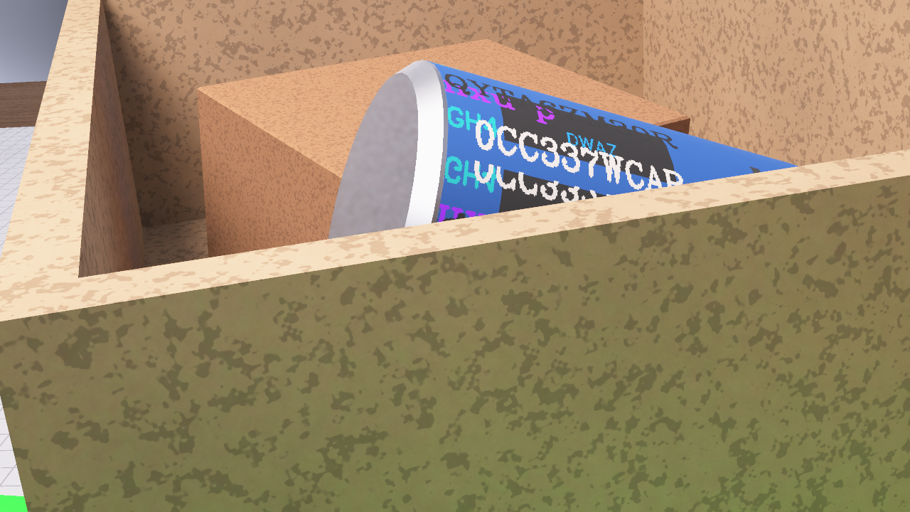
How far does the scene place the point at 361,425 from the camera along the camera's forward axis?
0.20 m

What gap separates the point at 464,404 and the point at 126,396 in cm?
5.9

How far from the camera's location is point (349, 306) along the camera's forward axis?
194 millimetres

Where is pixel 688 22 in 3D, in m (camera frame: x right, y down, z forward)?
(0.114, -0.114, 0.557)

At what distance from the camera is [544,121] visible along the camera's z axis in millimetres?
248

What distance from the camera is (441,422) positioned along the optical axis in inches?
8.13

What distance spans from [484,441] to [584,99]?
0.21 m

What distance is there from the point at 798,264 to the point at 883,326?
0.03m

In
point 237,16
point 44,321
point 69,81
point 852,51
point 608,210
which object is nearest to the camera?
point 44,321

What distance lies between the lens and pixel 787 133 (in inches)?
19.08

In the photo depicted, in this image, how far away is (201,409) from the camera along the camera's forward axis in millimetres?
193

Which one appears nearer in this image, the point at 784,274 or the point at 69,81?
the point at 784,274

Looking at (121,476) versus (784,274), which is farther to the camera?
(784,274)

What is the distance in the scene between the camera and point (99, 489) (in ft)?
0.63

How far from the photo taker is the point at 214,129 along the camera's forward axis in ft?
1.27

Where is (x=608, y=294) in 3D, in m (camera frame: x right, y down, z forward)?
(0.028, 0.007, 0.207)

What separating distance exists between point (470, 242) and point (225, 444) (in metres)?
0.06

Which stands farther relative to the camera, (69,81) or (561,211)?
(69,81)

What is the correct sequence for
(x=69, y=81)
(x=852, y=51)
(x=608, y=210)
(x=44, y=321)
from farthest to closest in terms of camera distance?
(x=852, y=51) > (x=69, y=81) > (x=608, y=210) > (x=44, y=321)

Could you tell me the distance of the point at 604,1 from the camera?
0.60 m

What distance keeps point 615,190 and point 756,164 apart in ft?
0.16

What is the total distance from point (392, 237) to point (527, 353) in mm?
32

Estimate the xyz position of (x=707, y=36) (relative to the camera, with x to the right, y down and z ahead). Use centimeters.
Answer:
(11.9, -10.4, 54.1)
